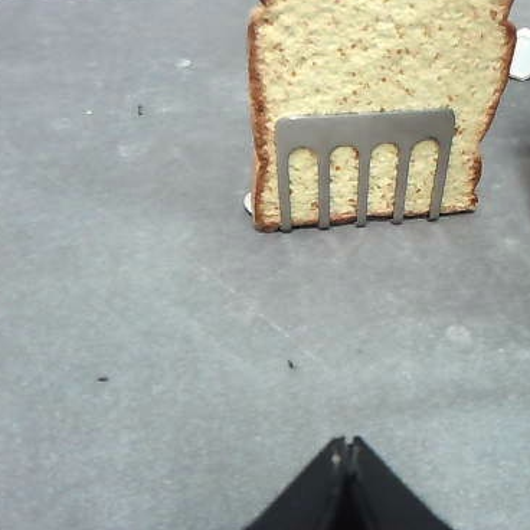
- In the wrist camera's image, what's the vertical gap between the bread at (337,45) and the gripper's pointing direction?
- Up 3.3 inches.
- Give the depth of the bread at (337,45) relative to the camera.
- About 10.2 inches.
